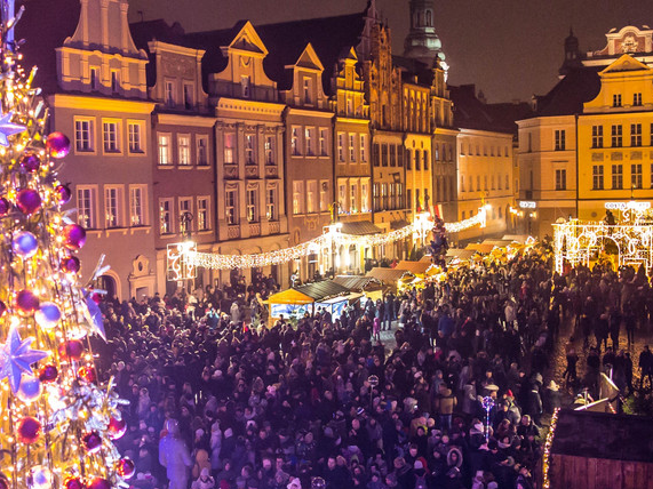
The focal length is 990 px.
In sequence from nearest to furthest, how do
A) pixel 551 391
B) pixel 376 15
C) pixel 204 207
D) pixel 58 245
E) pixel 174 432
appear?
pixel 58 245
pixel 174 432
pixel 551 391
pixel 204 207
pixel 376 15

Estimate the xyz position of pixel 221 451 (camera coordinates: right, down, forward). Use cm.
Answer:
(-177, 348, 1655)

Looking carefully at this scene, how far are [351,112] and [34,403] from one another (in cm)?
4753

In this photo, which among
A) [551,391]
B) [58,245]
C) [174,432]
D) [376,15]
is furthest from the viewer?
[376,15]

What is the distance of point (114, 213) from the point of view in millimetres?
36435

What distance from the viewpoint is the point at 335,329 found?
2703cm

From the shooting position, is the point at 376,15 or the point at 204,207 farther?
the point at 376,15

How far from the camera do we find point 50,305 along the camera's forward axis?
23.4 ft

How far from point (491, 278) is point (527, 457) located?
2044 cm

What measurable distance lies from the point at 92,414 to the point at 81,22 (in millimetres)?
29115

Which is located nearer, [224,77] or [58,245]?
[58,245]

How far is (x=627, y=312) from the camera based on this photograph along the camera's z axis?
30184 millimetres

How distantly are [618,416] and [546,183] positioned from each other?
54575mm

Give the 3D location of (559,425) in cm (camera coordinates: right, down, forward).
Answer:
(359, 282, 1605)

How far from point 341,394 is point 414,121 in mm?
45554

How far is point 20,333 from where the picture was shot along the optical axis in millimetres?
7253

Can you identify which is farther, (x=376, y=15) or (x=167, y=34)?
(x=376, y=15)

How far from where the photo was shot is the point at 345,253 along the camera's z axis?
51704 millimetres

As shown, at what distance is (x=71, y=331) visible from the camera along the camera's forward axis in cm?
766

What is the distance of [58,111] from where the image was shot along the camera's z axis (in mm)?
33451

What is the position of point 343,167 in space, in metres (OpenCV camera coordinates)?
(0.88, -4.16, 53.61)

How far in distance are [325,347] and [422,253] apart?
34.8 metres

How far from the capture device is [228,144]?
143 feet
